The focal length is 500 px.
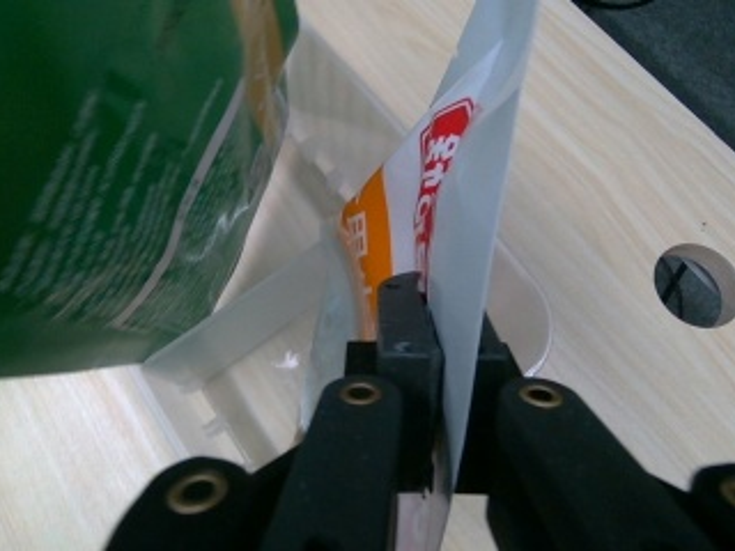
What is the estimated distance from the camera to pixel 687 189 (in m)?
0.297

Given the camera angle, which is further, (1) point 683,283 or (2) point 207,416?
(1) point 683,283

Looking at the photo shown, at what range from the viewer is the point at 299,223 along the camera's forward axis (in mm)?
287

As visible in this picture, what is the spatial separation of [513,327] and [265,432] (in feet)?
0.438

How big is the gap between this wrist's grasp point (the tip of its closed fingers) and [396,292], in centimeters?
1.2

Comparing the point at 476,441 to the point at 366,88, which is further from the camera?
the point at 366,88

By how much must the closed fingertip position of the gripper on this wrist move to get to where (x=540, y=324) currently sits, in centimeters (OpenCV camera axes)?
(5.3, 1.1, 6.9)

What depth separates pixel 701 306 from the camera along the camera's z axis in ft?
0.936

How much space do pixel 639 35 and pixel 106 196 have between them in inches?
56.00

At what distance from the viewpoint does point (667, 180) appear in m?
0.298

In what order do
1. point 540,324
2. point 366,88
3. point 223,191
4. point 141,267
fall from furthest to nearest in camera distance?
point 366,88
point 540,324
point 223,191
point 141,267

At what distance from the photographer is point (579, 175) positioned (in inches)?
11.77

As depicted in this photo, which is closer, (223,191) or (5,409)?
(223,191)

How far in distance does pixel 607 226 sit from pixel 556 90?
0.319ft

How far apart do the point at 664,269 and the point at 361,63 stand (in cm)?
22.6

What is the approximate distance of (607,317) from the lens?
0.270m

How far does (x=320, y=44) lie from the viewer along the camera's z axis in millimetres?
219

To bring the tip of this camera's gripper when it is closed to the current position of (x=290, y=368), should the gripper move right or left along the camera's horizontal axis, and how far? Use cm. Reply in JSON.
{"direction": "left", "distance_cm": 5.0}

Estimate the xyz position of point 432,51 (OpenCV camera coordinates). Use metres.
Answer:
(0.043, -0.148, 0.329)

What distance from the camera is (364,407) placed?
67 mm

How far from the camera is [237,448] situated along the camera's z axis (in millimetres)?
247

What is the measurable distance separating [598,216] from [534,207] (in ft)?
0.124

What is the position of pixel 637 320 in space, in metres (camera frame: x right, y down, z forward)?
(0.147, 0.024, 0.270)

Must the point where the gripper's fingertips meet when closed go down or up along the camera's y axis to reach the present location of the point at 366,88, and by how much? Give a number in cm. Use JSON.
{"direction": "up", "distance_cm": 8.5}

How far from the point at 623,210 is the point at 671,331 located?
7.4 cm

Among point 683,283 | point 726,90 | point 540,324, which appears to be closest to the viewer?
point 540,324

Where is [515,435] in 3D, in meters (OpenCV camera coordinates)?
(0.019, 0.020, 0.063)
